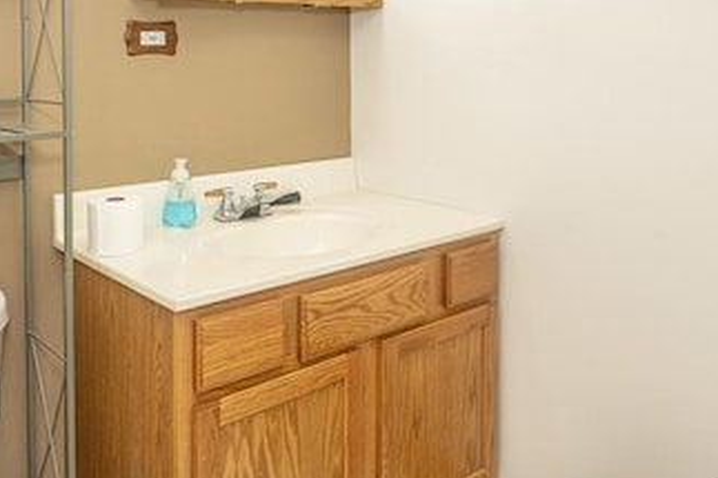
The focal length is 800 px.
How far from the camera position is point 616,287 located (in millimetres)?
1953

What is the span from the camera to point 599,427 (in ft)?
6.64

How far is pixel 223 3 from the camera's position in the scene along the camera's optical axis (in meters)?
2.13

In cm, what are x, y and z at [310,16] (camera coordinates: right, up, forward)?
(-15, 64, 236)

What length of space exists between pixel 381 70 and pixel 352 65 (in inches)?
4.8

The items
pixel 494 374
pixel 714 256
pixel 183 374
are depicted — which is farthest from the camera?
pixel 494 374

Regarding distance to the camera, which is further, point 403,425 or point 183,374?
point 403,425

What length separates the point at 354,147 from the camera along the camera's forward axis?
2.54m

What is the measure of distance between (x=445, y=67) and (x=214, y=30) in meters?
0.63

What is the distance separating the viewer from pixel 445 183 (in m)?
2.29

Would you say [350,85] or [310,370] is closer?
[310,370]

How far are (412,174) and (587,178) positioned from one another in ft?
1.83

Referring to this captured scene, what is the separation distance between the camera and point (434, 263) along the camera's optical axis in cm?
198

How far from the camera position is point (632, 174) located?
1.89 meters

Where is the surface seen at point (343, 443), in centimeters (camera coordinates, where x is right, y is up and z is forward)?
(-4, -46, 179)

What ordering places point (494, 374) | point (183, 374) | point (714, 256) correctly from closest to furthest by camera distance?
point (183, 374), point (714, 256), point (494, 374)

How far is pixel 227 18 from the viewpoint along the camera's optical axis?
7.08 feet

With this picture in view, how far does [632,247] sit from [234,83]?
1.10 meters

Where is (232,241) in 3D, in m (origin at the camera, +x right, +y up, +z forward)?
(-0.31, -0.01, 1.96)

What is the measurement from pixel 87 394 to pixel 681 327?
1.34 m

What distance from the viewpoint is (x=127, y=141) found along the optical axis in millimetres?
1965

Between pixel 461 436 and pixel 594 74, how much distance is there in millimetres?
958

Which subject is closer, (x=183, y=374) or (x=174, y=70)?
(x=183, y=374)
